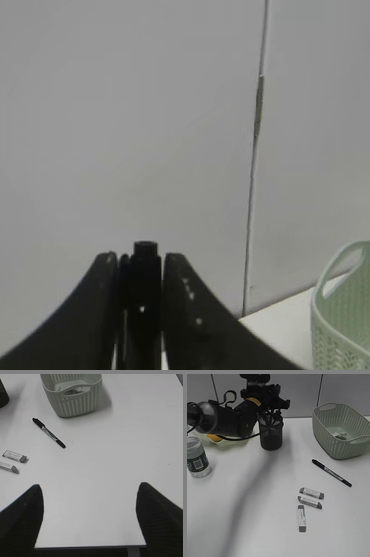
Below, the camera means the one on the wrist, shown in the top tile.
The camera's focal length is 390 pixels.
Operator: How far away from the fingertips is the black pen at (x=147, y=311)? In cm, please. No need to be exact. Just the number.
Robot: 2
